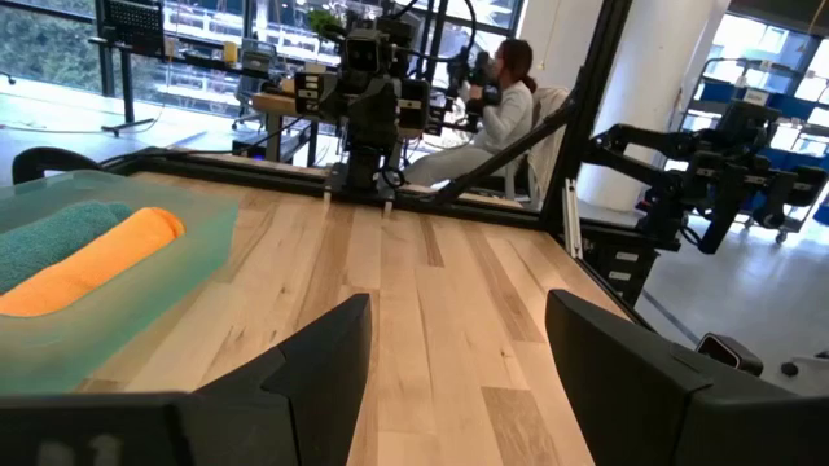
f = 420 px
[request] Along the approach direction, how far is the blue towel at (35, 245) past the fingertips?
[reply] 0.248 m.
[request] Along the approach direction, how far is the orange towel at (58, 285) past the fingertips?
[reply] 0.175 m.
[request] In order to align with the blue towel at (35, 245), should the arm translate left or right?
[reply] It's left for the blue towel at (35, 245).
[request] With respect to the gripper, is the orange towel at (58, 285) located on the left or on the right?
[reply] Left, that's it.
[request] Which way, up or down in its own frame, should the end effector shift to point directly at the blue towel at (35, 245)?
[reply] In the end effector's frame, the vertical direction toward the blue towel at (35, 245) is down.
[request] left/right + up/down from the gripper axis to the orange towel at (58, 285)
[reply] It's 0.273 m to the left and 0.081 m down.
